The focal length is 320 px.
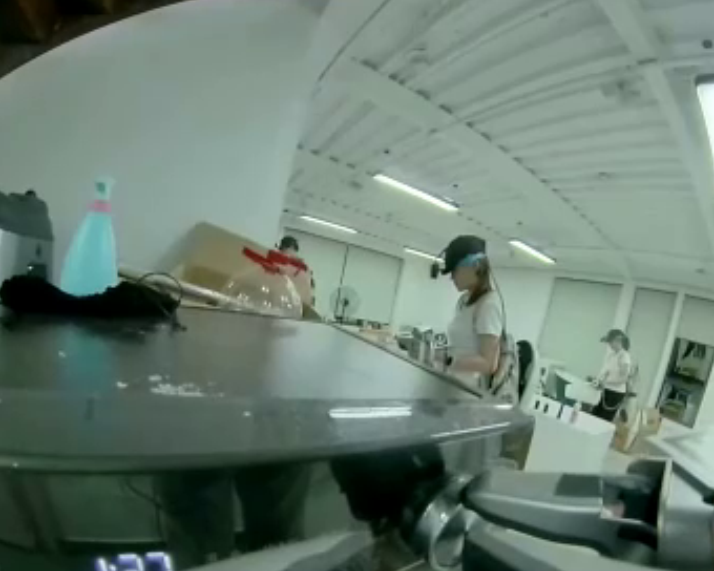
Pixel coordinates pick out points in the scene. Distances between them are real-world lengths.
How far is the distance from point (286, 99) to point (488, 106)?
1.654 m

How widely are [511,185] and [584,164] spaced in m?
0.971

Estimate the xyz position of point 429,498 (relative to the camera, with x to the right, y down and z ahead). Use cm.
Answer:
(3.9, 12.2, 15.2)

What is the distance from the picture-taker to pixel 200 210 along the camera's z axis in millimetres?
1461

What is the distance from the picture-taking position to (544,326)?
4765 mm

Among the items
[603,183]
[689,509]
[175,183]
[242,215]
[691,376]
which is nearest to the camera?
[689,509]

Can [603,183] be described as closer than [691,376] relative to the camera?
Yes

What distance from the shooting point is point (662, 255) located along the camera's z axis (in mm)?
3292

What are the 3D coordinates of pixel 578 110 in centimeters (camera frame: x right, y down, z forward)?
(151.6, -140.3, 197.6)

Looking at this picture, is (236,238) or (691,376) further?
(691,376)

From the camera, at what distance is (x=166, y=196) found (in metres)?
1.371

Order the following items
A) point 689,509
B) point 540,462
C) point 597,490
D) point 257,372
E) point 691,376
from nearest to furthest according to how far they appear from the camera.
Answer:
point 689,509 < point 597,490 < point 257,372 < point 540,462 < point 691,376

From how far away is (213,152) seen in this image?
1452 mm

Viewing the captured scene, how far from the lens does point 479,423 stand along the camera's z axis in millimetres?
192

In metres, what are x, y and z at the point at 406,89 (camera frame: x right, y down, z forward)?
(0.337, -1.602, 2.506)

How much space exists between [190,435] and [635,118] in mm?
2873

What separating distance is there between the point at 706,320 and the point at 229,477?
6317 millimetres

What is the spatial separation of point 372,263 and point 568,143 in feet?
12.596

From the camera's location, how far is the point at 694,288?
3.559 metres

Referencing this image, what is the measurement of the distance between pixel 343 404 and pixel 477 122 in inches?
121.73

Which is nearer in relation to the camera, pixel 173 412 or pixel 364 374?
pixel 173 412

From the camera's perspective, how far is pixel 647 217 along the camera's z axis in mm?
2761

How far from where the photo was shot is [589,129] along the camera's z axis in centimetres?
210.5
